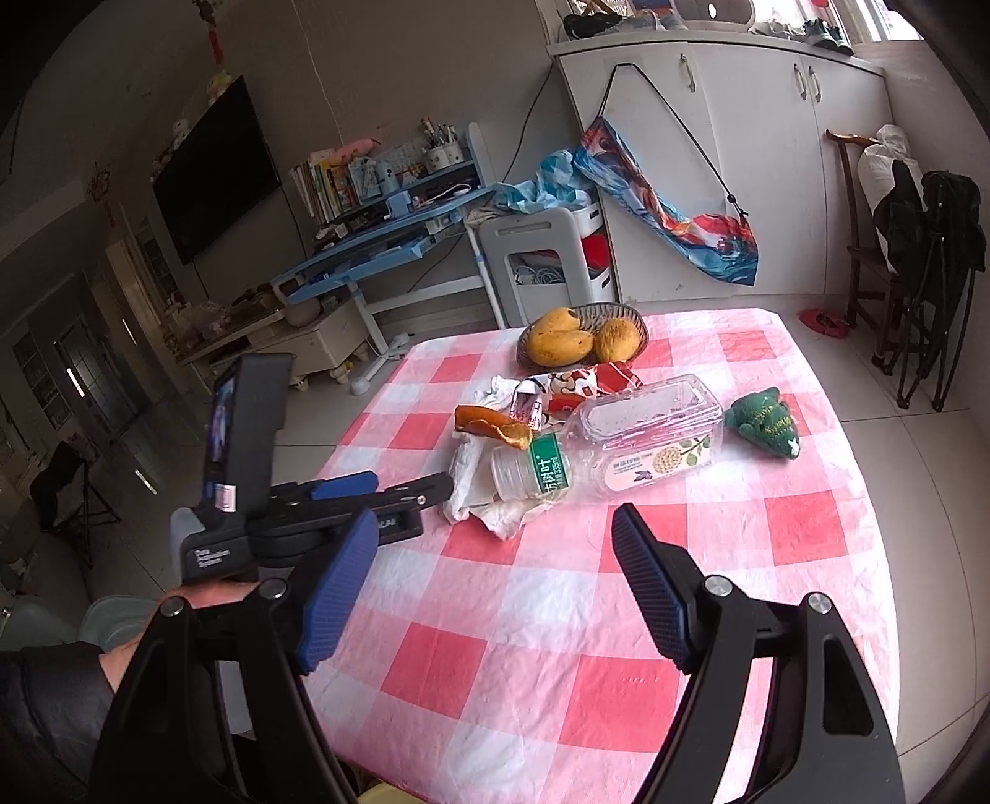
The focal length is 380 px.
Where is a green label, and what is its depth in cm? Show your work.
Location: (544, 450)
Endpoints: (540, 437), (555, 490)
Apparent span = sqrt((555 - 540)**2 + (490 - 437)**2) = 55 px
Physical span ~ 3.7 cm
Distance = focal length * physical span / apparent span = 380 * 3.7 / 55 = 25.6 cm
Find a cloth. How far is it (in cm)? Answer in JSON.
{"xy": [479, 676], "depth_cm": 18.2}
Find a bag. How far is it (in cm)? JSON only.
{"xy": [719, 243], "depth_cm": 90.8}
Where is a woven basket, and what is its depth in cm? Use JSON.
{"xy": [593, 316], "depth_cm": 42.8}
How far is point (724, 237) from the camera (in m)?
0.897
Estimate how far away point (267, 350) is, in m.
1.613
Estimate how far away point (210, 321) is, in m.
1.810
